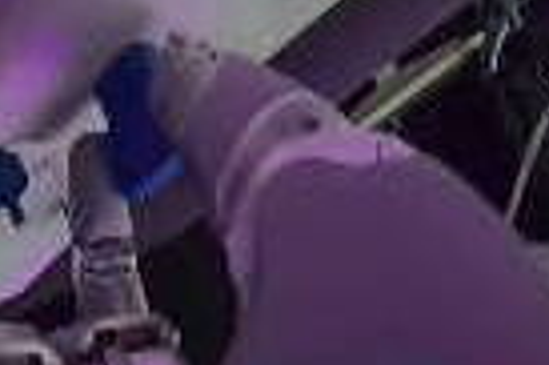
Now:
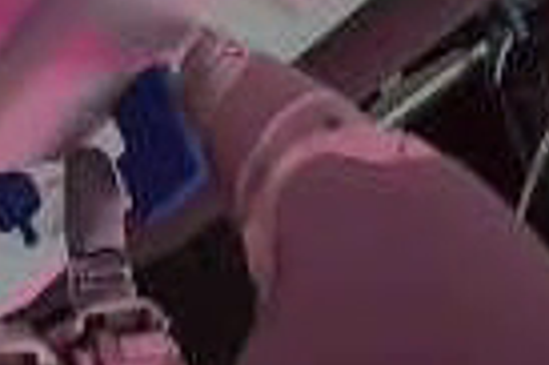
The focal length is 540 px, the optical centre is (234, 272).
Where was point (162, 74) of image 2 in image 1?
[146, 54]
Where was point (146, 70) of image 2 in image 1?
[131, 47]
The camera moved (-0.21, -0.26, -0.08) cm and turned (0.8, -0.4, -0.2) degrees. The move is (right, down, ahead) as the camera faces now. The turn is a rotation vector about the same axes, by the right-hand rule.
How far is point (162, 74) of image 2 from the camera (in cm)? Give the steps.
Match in image 1: (146, 54)
Lens distortion: too large to triangulate
Depth by eye ≈ 13.0 cm
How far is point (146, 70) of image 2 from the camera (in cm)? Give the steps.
Match in image 1: (131, 47)
Lens distortion: too large to triangulate
Depth by eye ≈ 13.0 cm
